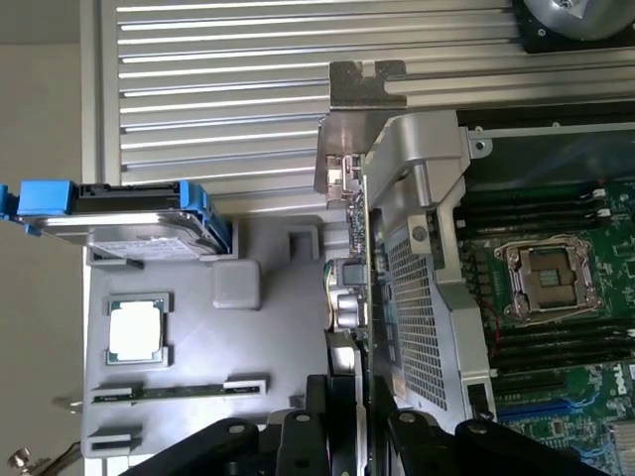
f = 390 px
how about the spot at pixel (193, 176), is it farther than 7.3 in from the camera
yes
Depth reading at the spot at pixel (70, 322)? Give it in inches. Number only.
45.8
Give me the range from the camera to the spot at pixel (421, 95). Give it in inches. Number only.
16.9
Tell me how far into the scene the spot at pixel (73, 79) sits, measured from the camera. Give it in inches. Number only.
52.3
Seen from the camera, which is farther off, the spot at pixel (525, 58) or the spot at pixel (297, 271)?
spot at pixel (525, 58)
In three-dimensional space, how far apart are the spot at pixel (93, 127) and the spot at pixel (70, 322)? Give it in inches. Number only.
39.1
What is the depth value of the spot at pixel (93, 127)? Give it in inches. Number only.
15.4
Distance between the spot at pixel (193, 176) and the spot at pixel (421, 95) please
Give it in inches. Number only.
10.2
